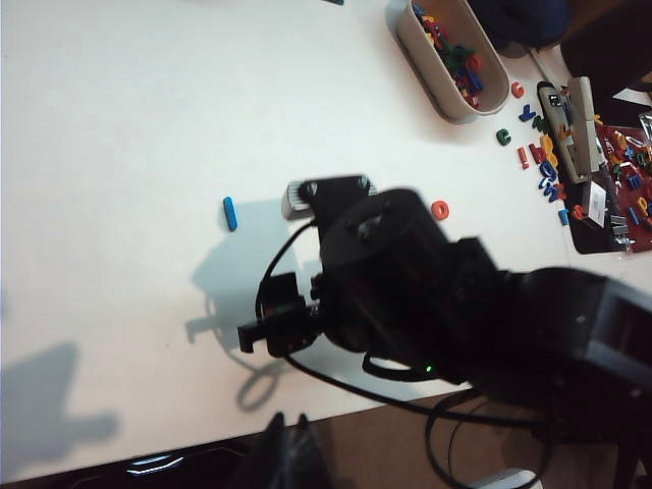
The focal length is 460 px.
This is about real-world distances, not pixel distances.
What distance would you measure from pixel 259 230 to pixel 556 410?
320mm

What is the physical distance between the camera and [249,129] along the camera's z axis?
475 millimetres

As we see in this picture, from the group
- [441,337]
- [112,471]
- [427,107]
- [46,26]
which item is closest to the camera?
[441,337]

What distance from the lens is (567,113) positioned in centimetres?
73.4

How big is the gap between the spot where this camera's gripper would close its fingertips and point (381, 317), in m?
0.135

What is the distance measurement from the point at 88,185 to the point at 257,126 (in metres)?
0.172

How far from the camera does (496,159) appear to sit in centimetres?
65.8

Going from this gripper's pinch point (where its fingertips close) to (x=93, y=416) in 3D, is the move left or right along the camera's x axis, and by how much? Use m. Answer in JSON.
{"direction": "left", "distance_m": 0.175}

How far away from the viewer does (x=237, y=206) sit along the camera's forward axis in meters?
0.450

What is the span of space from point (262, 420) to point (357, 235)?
0.258 meters

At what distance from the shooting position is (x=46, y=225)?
368 millimetres

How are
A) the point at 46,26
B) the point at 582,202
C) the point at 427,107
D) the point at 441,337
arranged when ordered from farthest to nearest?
1. the point at 582,202
2. the point at 427,107
3. the point at 46,26
4. the point at 441,337

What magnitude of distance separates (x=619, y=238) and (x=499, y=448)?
934 mm

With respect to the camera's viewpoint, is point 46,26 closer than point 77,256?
No

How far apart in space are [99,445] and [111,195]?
20.0 centimetres

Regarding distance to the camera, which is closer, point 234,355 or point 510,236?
point 234,355

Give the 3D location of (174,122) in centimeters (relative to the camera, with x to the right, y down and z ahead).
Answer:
(-15.1, -11.6, 43.9)

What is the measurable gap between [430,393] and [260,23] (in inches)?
17.65

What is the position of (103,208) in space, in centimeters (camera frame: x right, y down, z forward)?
(-19.5, -3.2, 39.1)

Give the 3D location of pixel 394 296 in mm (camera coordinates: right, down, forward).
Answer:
(28, 24, 216)

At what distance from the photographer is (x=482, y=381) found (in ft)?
0.727

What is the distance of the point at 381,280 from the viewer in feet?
0.698

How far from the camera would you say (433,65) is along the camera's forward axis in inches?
23.03

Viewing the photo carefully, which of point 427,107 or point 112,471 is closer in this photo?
point 112,471

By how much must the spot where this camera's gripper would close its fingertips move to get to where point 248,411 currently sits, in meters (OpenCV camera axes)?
(-0.068, 0.109, 0.317)

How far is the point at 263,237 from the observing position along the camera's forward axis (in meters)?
0.456

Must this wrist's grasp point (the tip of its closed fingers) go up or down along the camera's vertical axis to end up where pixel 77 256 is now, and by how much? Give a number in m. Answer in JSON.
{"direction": "up", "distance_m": 0.029}
